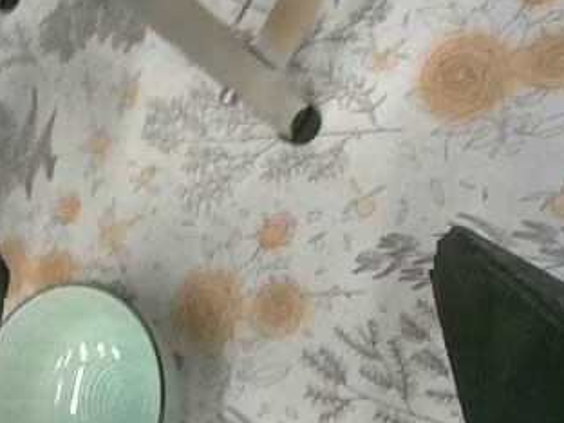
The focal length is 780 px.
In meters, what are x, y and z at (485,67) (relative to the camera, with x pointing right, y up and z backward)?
(0.095, 0.068, -0.371)

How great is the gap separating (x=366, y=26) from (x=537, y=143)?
109 mm

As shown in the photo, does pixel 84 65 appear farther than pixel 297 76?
Yes

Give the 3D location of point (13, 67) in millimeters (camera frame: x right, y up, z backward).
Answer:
(-183, 98, -513)

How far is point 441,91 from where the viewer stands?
377mm

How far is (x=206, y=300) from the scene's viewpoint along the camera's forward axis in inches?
15.88

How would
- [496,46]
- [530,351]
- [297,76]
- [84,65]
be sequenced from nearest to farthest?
[530,351] → [496,46] → [297,76] → [84,65]

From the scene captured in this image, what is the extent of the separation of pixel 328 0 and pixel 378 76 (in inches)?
2.24

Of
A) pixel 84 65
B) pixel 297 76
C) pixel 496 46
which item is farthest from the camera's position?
pixel 84 65

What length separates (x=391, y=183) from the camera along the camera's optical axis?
1.235ft

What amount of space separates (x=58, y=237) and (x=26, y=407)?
0.360ft

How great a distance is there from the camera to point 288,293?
1.263 ft

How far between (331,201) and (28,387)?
17.6cm

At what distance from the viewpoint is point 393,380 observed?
35.4 centimetres

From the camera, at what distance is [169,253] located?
0.421m

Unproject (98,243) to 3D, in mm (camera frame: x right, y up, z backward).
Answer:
(-106, -18, -443)

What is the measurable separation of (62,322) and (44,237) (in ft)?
0.305

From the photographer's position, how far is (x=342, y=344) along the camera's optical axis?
14.47 inches

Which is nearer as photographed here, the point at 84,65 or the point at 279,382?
the point at 279,382

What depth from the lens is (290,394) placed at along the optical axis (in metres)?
0.373

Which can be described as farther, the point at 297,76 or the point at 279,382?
the point at 297,76

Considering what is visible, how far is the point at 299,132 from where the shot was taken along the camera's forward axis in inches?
15.65

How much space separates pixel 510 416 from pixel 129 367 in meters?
0.293
